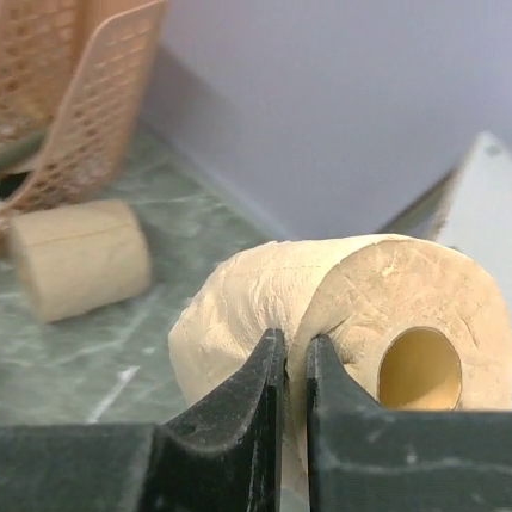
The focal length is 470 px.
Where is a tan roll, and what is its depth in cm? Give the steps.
Position in the image: (81, 257)
Edge pixels: (68, 207), (93, 307)
Apparent size = √((93 − 68)² + (307 − 207)²) = 103 px
Actual size ≈ 10.4 cm
Depth = focal length × actual size ÷ apparent size = 470 × 10.4 ÷ 103 = 47.5 cm
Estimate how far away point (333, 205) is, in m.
0.66
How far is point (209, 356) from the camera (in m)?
0.17
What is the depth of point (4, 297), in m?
0.50
